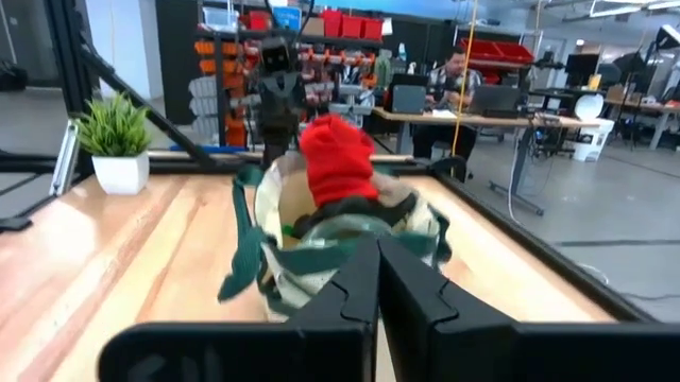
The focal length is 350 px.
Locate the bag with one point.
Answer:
(310, 259)

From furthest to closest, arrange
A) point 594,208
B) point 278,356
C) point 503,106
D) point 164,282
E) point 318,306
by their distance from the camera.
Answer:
point 594,208
point 503,106
point 164,282
point 318,306
point 278,356

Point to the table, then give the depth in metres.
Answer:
(485, 120), 2.327 metres

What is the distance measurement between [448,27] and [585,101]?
75.09 inches

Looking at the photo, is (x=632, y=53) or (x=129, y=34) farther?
(x=632, y=53)

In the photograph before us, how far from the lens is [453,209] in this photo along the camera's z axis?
25.01 inches

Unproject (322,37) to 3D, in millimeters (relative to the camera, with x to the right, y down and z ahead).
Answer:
(-116, -977, 2147)

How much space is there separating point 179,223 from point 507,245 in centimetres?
49.3

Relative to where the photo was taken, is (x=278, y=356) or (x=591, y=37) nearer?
(x=278, y=356)

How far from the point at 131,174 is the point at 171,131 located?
0.133 m

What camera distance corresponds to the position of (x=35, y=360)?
0.278 metres

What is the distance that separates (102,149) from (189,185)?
0.509ft

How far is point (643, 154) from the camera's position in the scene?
4.987 metres

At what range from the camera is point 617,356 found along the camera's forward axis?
0.116ft

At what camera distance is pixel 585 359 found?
0.036 metres

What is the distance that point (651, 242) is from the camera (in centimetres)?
242.3

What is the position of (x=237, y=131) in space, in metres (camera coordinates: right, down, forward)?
(-0.808, -0.492, 2.690)

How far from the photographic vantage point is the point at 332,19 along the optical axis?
2.135 metres

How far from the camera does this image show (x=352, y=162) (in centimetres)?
29.9
